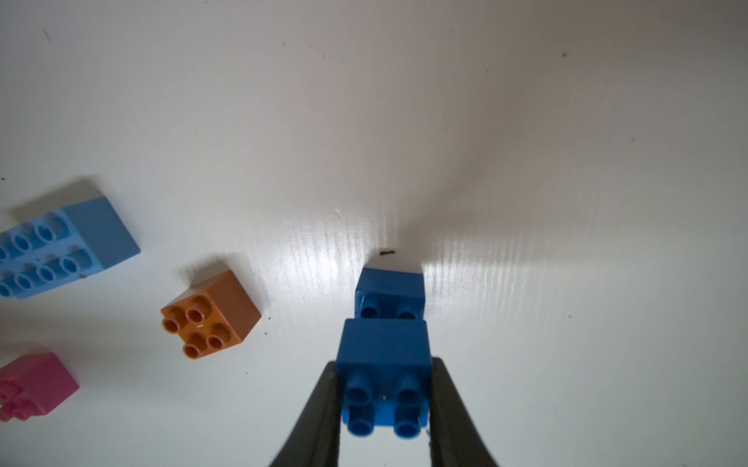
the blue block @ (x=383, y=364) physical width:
3 cm
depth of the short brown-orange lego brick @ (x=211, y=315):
13 cm
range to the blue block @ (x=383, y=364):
8 cm
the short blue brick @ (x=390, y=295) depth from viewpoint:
11 cm
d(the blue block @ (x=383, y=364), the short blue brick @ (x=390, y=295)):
4 cm
